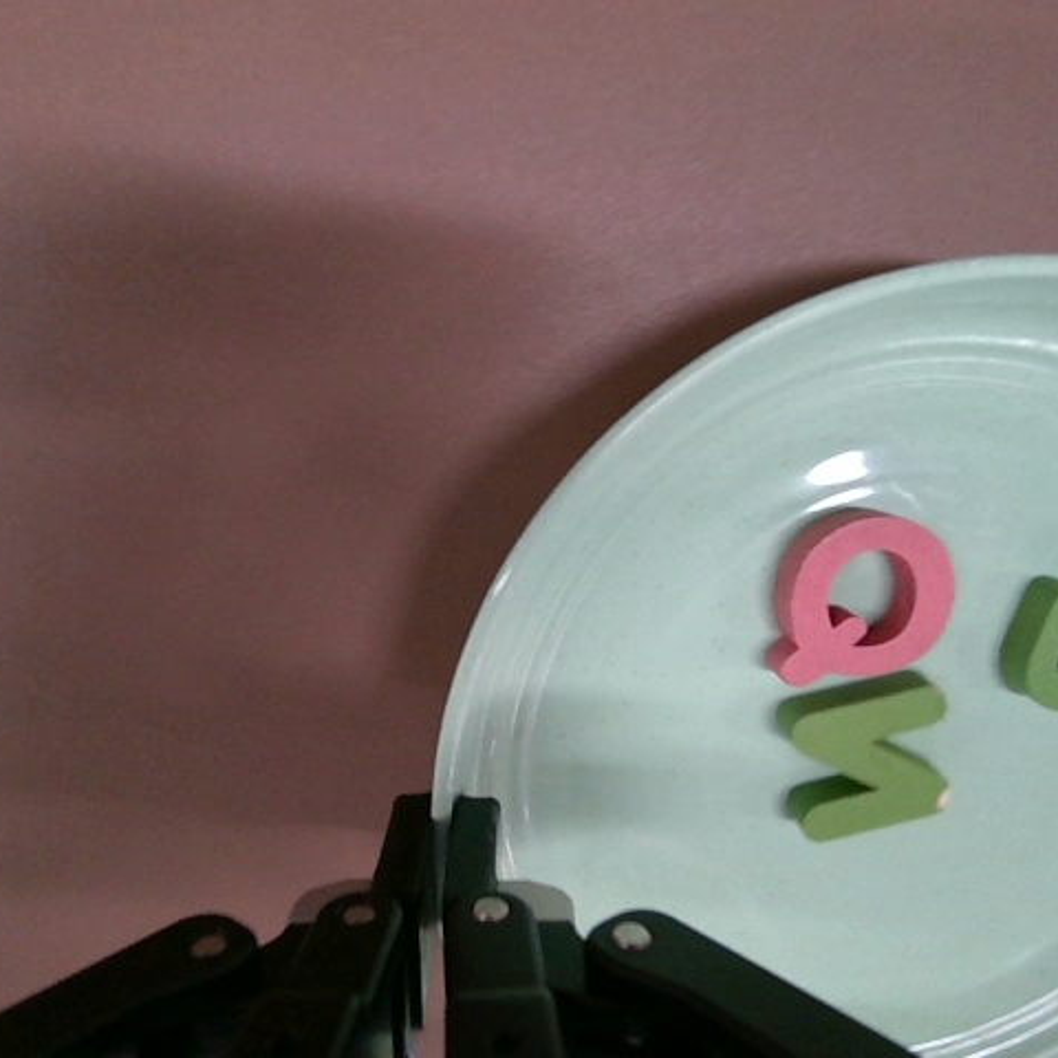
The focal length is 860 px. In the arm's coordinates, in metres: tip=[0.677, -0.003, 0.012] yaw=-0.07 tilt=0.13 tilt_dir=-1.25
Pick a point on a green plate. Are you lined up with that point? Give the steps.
Green plate: at (715, 728)
Spot straight below the gripper: (445, 815)
Error right in the image ≈ 0.054 m
Error up in the image ≈ 0.018 m
Image right, in the arm's axes = (cos(yaw), sin(yaw)) = (cos(-0.07), sin(-0.07)) = (0.998, -0.070)
Image up, in the arm's axes = (-sin(yaw), cos(yaw)) = (0.070, 0.998)
Move = error right * image right + error up * image up = 0.054 * (0.998, -0.070) + 0.018 * (0.070, 0.998) = (0.055, 0.014) m
Goal = tip + move = (0.677, -0.003) + (0.055, 0.014) = (0.732, 0.011) m
Distance to move = sqrt(0.055^2 + 0.014^2) = 0.057 m
Lined up (within 0.02 m)? 0.057 >= 0.02, so no
